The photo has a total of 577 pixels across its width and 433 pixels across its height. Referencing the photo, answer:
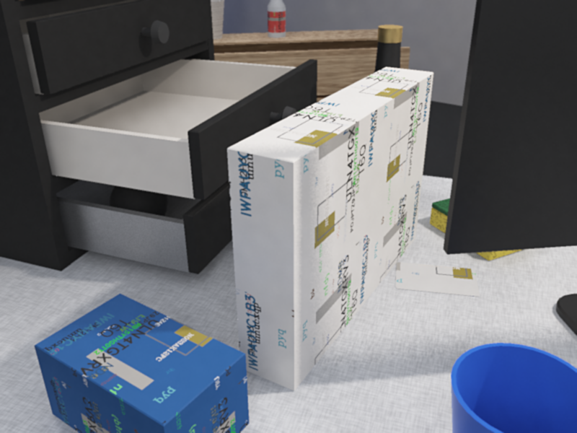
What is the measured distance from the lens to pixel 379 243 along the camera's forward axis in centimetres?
57.3

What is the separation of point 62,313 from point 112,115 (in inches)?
13.16

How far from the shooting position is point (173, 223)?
578mm

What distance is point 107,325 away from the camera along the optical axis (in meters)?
0.435

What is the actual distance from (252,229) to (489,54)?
0.200 m

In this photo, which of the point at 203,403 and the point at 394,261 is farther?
the point at 394,261

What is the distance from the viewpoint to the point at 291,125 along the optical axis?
44.4 cm

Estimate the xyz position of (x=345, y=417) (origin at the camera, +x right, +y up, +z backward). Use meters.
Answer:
(0.045, -0.157, -0.442)

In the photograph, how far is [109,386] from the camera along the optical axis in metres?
0.376

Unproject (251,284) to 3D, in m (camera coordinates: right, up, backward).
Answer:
(-0.029, -0.053, -0.443)

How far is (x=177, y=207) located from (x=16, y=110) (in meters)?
0.236

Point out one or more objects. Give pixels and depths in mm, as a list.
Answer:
- box (324,216): 439 mm

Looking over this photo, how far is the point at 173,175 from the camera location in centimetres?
55.2

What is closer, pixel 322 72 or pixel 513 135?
pixel 513 135

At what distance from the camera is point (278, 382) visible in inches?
18.62

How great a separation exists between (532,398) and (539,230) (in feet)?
0.405

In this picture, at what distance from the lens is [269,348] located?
0.462 metres

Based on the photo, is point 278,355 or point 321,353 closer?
point 278,355
